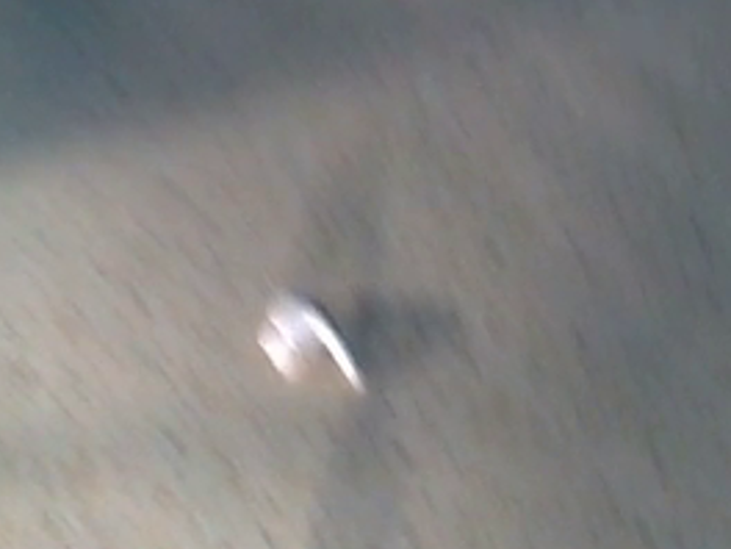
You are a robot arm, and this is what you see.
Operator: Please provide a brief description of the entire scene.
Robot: A small, shiny white object with a curved, elongated edge lies on a plain beige-grey surface. Soft shadows extend around it, and a darker area runs across the top of the view. Nothing else is clearly distinguishable.
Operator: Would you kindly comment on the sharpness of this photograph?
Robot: The photograph is noticeably blurred, with streaks that suggest motion.
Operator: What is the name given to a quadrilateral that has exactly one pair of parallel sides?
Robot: Such a quadrilateral is called a trapezoid, or a trapezium in British English.
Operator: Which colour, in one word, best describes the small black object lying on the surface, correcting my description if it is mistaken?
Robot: White
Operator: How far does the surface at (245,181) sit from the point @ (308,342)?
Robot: Around 6.9 cm
